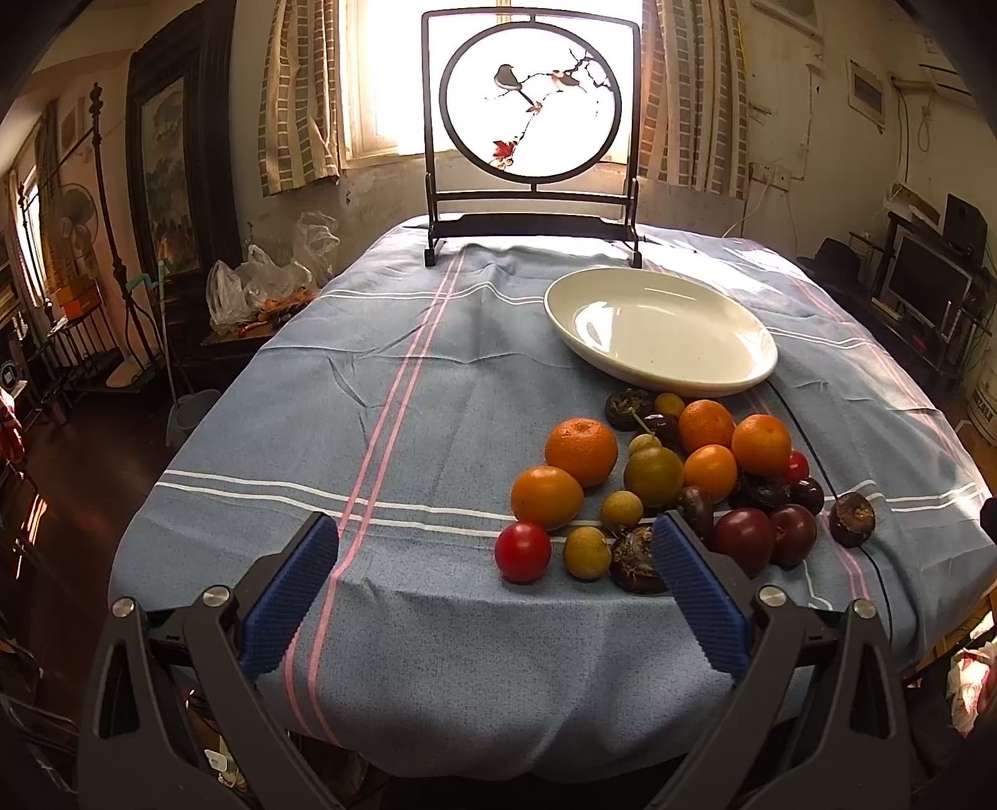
**Question:** I'd like the distance from the camera to the white oval plate. Use cm. Just the number.
**Answer:** 39.2

**Question:** Find the true width of the small red tomato at pixel (x=524, y=544). Use cm. Just the number.
**Answer:** 2.9

**Question:** What is the distance between the camera and the small red tomato at pixel (x=524, y=544)? Use cm. Just the number.
**Answer:** 18.2

